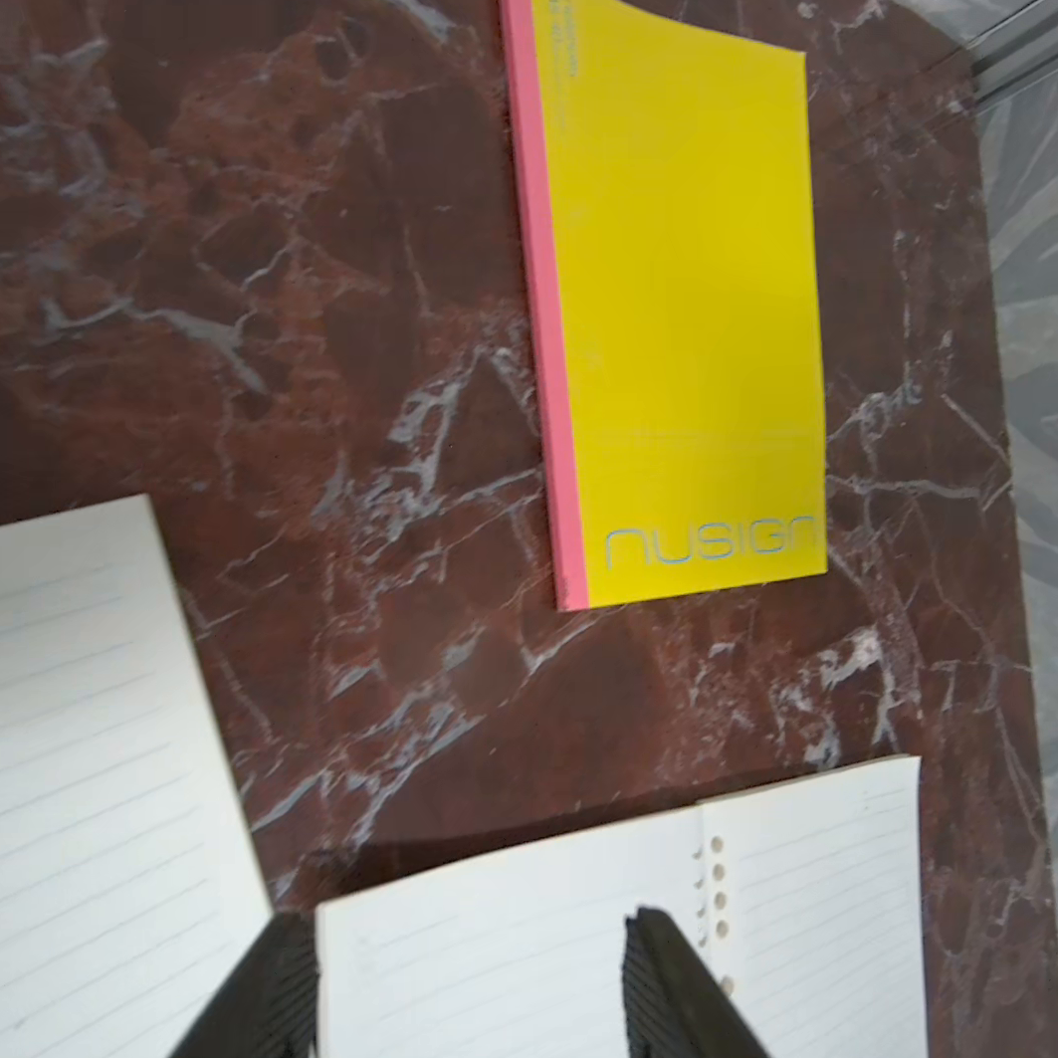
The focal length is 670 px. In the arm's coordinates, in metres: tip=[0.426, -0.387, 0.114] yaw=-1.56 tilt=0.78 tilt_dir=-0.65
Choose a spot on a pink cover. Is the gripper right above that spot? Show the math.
Pink cover: at (524, 16)
Going straight down, the gripper lands at: (279, 812)
Offset right in the image: about 0.072 m
Offset up in the image: about 0.243 m
Image right, in the arm's axes = (cos(yaw), sin(yaw)) = (cos(-1.56), sin(-1.56)) = (0.011, -1.000)
Image up, in the arm's axes = (-sin(yaw), cos(yaw)) = (1.000, 0.011)
Move = offset right * image right + offset up * image up = 0.072 * (0.011, -1.000) + 0.243 * (1.000, 0.011) = (0.244, -0.069) m
Target = tip + move = (0.426, -0.387) + (0.244, -0.069) = (0.670, -0.456) m
Distance to move = sqrt(0.244^2 + (-0.069)^2) = 0.254 m
Lined up (within 0.02 m)? 0.254 >= 0.02, so no
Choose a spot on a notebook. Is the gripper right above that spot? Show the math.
Notebook: at (664, 174)
Going straight down, the gripper lands at: (279, 812)
Offset right in the image: about 0.138 m
Offset up in the image: about 0.212 m
Image right, in the arm's axes = (cos(yaw), sin(yaw)) = (cos(-1.56), sin(-1.56)) = (0.011, -1.000)
Image up, in the arm's axes = (-sin(yaw), cos(yaw)) = (1.000, 0.011)
Move = offset right * image right + offset up * image up = 0.138 * (0.011, -1.000) + 0.212 * (1.000, 0.011) = (0.214, -0.136) m
Target = tip + move = (0.426, -0.387) + (0.214, -0.136) = (0.640, -0.523) m
Distance to move = sqrt(0.214^2 + (-0.136)^2) = 0.254 m
Lined up (within 0.02 m)? 0.254 >= 0.02, so no
